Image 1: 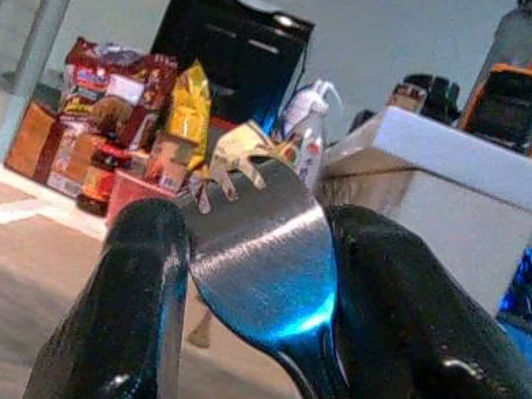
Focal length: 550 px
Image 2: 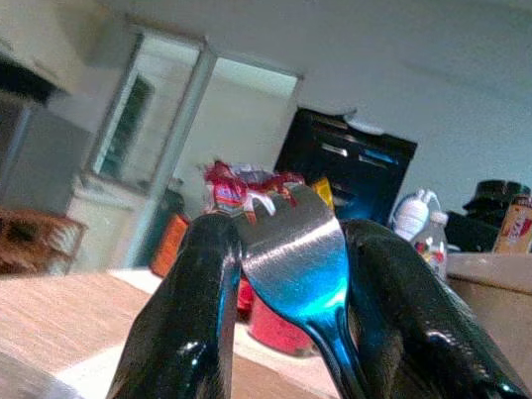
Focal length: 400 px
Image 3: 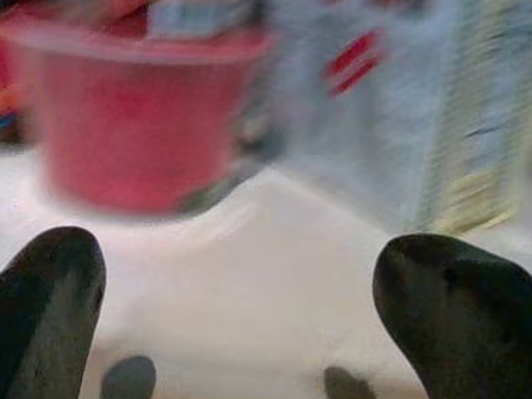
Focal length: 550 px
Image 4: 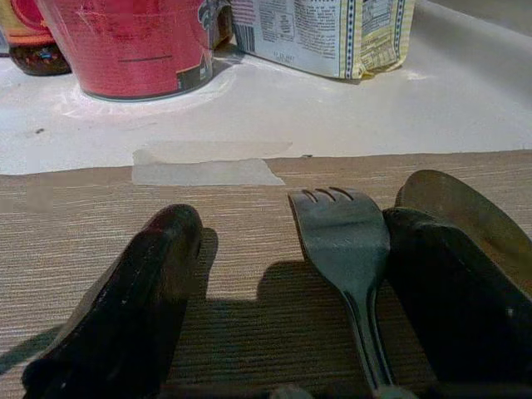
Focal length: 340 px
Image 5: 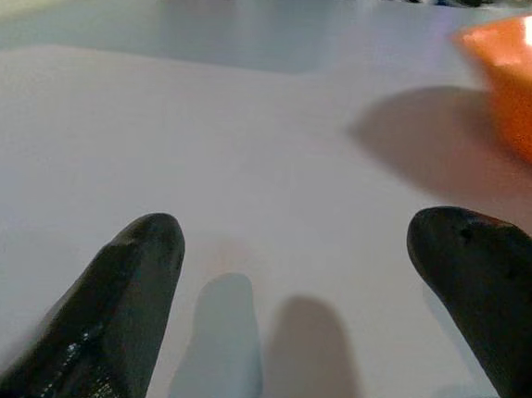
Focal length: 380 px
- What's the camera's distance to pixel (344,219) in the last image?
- approximately 17 centimeters
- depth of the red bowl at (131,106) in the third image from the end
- approximately 22 centimeters
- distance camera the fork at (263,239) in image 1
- approximately 10 centimeters
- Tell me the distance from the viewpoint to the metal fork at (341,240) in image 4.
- approximately 10 centimeters
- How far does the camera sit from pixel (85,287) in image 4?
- approximately 10 centimeters
